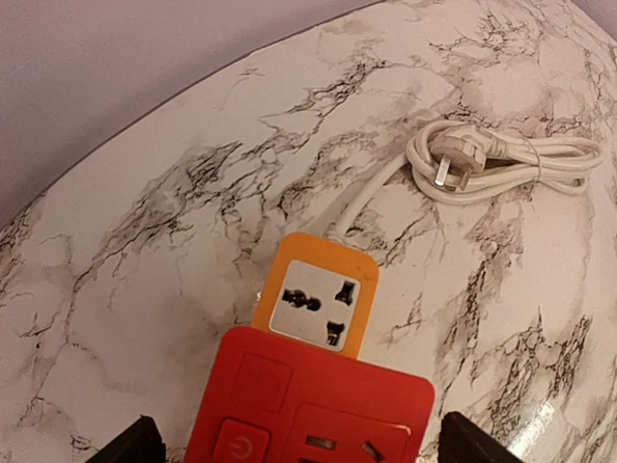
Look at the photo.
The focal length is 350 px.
Suppose a depth-based mist overlay is applied to the picture. Which of the red plug block at (311,405) or the orange power strip at (320,254) would be hidden more by the mist?

The orange power strip

After rotating the image 180 degrees, would the orange power strip at (320,254) be shown lower than the red plug block at (311,405)?

Yes

